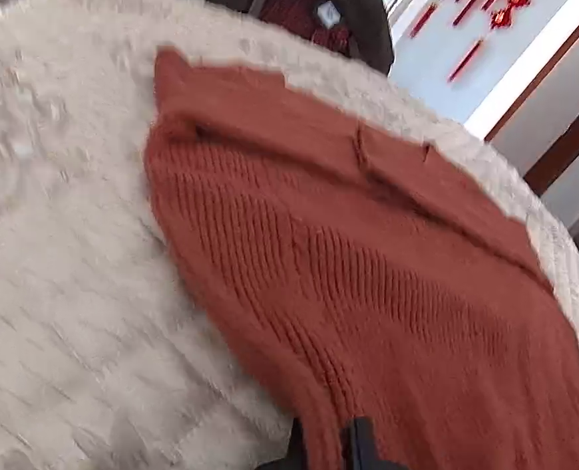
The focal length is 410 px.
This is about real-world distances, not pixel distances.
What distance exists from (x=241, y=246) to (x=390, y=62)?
130.7 cm

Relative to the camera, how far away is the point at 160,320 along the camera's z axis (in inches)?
5.50

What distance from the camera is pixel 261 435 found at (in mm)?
124

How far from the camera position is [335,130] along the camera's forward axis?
330 mm

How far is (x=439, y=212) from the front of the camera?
29.8cm

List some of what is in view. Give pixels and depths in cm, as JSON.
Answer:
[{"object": "rust-red ribbed knit sweater", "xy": [353, 290], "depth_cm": 18.1}]

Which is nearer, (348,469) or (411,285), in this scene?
(348,469)

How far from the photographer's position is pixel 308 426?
10.1cm

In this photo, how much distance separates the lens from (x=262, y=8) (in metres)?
1.126

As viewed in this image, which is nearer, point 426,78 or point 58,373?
point 58,373

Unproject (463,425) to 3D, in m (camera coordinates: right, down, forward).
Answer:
(0.073, 0.078, 0.147)

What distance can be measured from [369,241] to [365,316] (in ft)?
0.163

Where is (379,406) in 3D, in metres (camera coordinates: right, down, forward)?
(0.033, 0.062, 0.139)

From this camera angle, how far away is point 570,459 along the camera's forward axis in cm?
16.2

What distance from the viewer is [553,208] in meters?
2.885

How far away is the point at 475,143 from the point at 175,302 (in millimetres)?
715

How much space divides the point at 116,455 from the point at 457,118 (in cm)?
284.3

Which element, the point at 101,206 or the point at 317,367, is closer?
the point at 317,367
